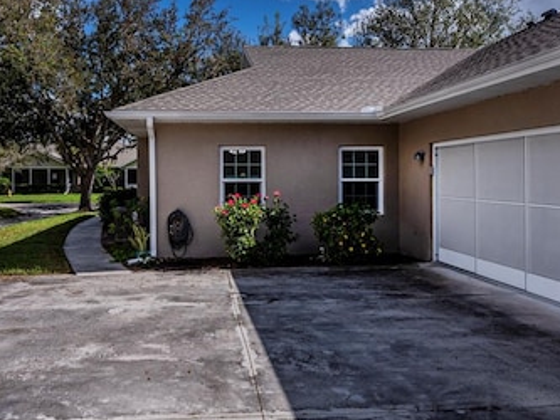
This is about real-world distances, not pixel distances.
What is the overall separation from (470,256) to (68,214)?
1777 cm

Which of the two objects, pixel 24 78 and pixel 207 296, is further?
pixel 24 78

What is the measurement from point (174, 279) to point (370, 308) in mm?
3160

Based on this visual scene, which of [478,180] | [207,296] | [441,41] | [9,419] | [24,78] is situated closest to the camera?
[9,419]

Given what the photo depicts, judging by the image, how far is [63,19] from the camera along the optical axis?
1914 cm

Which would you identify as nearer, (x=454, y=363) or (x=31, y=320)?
(x=454, y=363)

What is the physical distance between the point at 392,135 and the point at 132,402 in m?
7.87

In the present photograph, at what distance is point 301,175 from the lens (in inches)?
380

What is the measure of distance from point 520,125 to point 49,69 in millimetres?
12340

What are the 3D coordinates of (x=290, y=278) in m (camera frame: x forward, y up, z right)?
(8.13, -1.06, 0.12)

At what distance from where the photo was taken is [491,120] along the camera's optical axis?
7577mm

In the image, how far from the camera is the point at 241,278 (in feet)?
26.5

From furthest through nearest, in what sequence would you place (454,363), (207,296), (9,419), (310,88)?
(310,88)
(207,296)
(454,363)
(9,419)

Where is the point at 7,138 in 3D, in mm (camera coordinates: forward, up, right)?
(21322, 3256, -12469)

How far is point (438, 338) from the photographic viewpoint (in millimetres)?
5261

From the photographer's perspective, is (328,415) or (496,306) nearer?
(328,415)

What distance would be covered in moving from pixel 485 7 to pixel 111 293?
26494mm

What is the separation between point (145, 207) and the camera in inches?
414

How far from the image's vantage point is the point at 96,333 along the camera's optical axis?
16.9 feet

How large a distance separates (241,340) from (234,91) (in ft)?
19.3

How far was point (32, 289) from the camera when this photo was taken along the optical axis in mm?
7127

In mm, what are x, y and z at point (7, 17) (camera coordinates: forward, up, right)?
(12165, 5103, -7222)

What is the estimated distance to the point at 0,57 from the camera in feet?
43.2
